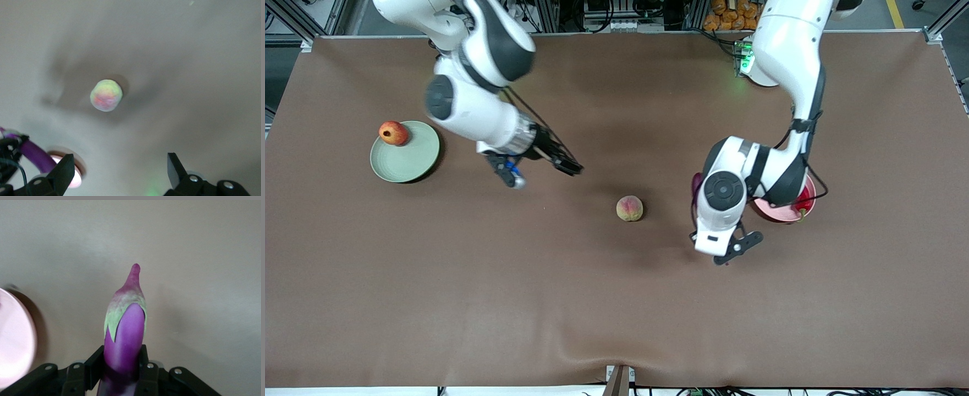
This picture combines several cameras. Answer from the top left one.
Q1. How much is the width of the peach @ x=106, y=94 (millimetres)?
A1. roughly 71 mm

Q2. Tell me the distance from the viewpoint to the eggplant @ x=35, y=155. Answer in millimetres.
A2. roughly 396 mm

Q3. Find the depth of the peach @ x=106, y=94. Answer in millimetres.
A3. roughly 361 mm

